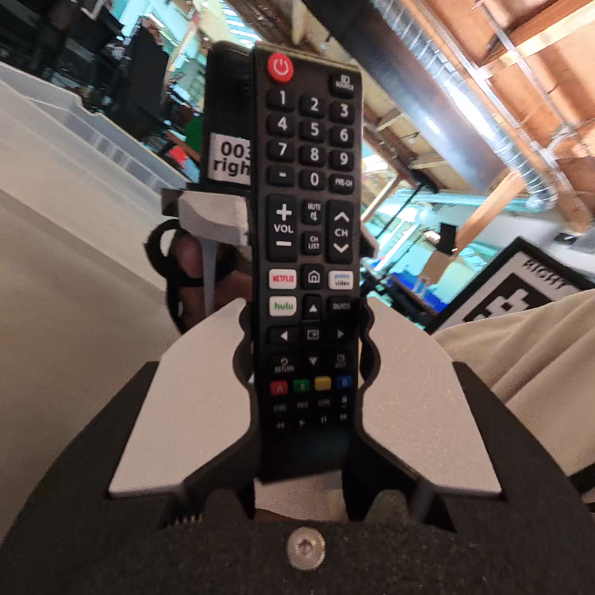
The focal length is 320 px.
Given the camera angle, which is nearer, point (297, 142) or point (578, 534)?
point (578, 534)

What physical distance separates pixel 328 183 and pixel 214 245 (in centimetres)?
5.2

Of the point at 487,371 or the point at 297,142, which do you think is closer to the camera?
the point at 297,142

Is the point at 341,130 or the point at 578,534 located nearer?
the point at 578,534

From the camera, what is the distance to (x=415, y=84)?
3834mm

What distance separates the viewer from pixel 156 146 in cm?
484.4

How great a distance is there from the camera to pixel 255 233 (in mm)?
121

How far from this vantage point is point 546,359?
346mm

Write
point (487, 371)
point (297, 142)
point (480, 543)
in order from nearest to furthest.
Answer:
point (480, 543) → point (297, 142) → point (487, 371)

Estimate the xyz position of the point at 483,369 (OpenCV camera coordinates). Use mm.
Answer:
(231, 90, 381)

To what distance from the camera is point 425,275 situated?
258.7cm

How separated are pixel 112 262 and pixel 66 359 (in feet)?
0.60

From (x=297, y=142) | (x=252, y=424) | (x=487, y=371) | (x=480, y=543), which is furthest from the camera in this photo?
(x=487, y=371)

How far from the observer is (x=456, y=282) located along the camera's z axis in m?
4.77

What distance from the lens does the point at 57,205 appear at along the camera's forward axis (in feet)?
1.25

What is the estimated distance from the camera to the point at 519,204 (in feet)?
13.82

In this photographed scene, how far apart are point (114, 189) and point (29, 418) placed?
26.3cm

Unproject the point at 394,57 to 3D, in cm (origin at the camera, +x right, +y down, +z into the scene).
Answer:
(108.0, -261.5, 374.6)

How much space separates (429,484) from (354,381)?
0.07 meters

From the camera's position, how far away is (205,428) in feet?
0.23

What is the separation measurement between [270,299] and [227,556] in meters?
0.08

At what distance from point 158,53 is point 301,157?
8.052ft

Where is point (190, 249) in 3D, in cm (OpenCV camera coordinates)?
(-5.5, -2.4, 17.2)
